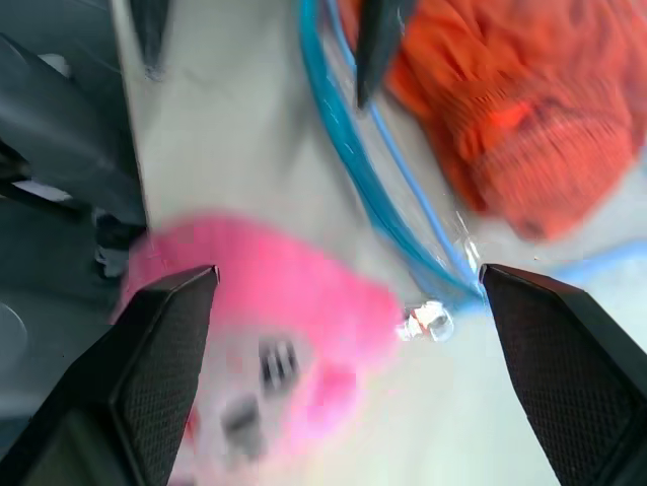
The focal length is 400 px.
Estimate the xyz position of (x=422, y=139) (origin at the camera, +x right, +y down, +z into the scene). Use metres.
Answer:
(0.054, -0.057, 0.219)

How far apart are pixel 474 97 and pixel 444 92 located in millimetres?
15

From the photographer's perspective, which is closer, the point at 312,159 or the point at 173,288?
the point at 173,288

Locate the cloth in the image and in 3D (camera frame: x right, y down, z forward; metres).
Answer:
[496, 111], at (0.082, -0.062, 0.189)

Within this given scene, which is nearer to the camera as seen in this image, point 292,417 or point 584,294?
point 584,294

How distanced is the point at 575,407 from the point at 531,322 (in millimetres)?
18

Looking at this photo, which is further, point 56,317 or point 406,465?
point 56,317

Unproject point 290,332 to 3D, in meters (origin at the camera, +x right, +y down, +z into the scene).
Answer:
(-0.015, 0.041, 0.182)

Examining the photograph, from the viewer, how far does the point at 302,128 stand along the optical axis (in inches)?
8.77

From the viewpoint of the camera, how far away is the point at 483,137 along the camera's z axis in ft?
0.63

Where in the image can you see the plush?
[262, 303]

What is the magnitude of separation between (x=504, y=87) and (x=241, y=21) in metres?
0.16

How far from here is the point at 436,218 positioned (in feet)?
0.69

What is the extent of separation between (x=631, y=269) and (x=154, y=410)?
24.9 cm

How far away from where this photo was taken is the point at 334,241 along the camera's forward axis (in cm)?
20.1

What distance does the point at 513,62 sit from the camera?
0.20m

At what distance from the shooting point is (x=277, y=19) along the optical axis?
24.4 cm

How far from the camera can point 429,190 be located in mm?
214

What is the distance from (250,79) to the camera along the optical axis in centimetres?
22.9
